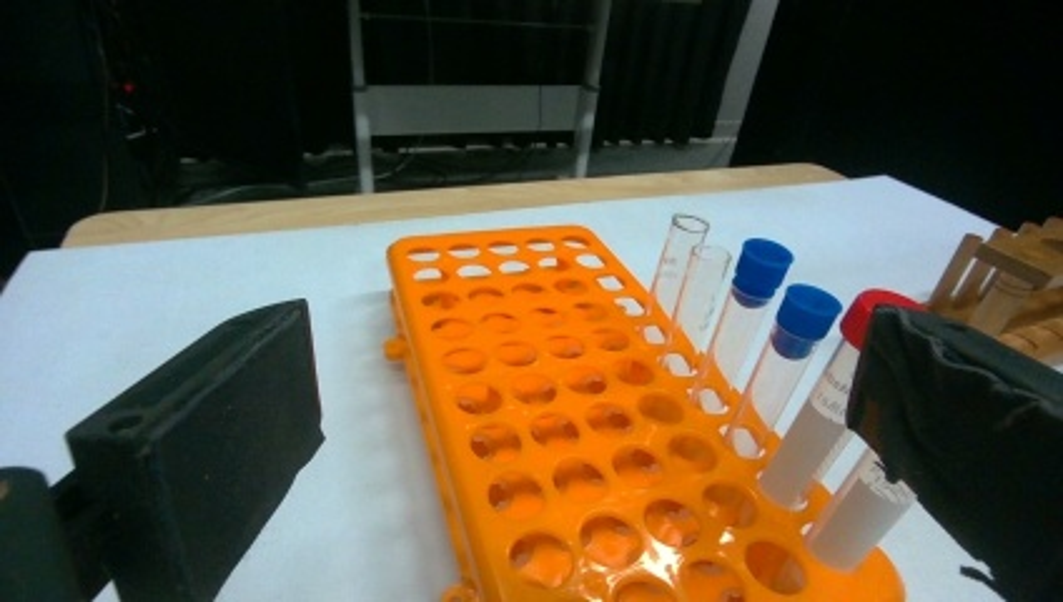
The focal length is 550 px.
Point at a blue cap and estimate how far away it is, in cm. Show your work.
Position in the image: (765, 257)
Edges: (753, 294), (770, 242)
Apparent size = √((770 − 753)² + (294 − 242)²) = 55 px
True size ≈ 1.9 cm
Distance = focal length × true size ÷ apparent size = 550 × 1.9 ÷ 55 = 19.0 cm
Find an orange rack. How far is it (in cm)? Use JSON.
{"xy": [607, 507], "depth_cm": 17.4}
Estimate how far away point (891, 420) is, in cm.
7.8
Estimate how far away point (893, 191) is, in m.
0.596
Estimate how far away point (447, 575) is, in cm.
20.1
